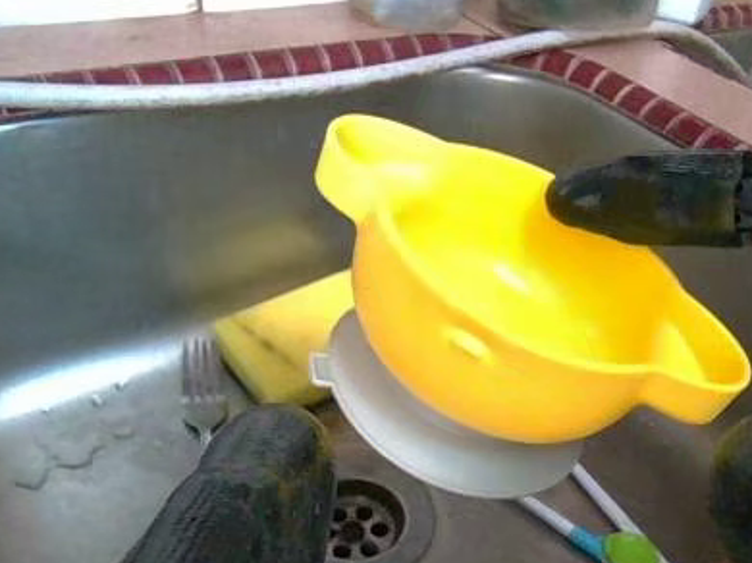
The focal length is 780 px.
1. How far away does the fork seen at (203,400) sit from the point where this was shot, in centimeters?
42.3 centimeters.
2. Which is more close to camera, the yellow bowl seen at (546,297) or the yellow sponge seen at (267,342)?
The yellow bowl.
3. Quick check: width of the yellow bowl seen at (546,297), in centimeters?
11.7 centimeters.
